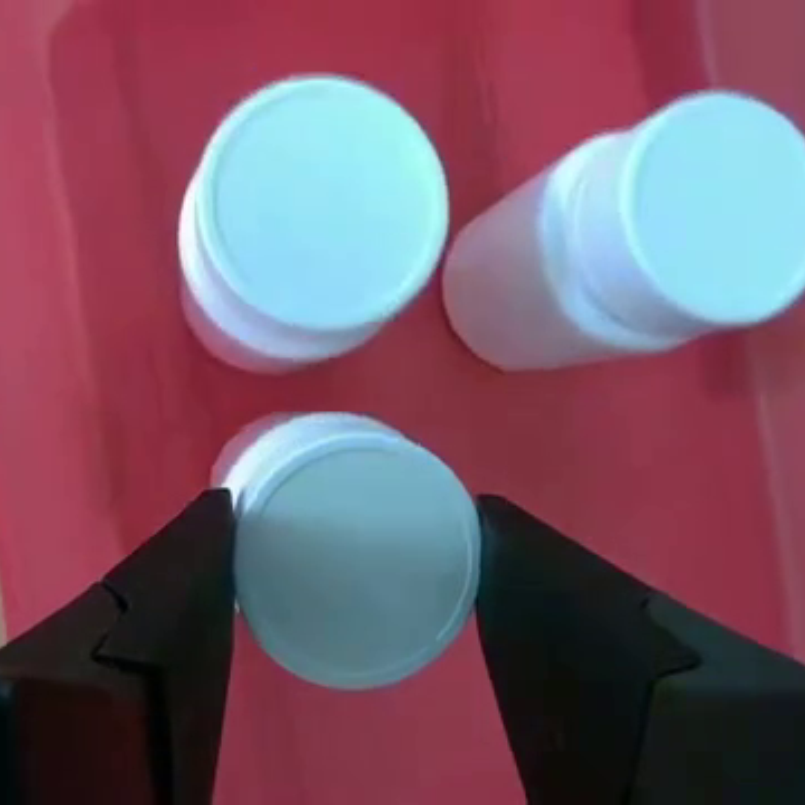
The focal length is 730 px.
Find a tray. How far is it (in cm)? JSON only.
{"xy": [772, 466], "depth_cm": 18.9}
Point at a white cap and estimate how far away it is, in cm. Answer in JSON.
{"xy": [703, 197], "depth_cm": 10.7}
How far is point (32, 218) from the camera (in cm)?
16.2
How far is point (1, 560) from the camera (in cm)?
16.0
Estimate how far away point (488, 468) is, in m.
0.178
